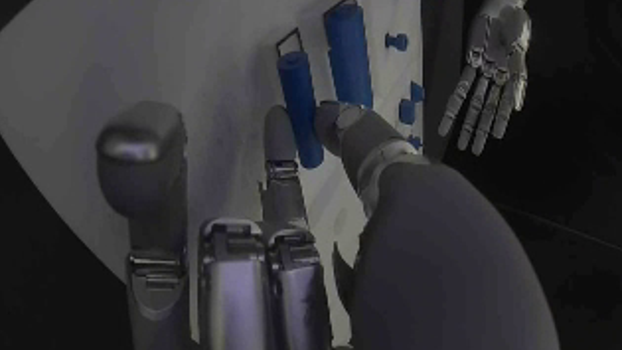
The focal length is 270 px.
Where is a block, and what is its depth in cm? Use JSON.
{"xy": [346, 48], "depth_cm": 15.1}
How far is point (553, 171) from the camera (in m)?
0.663
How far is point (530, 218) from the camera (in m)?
0.774
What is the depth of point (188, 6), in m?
0.097
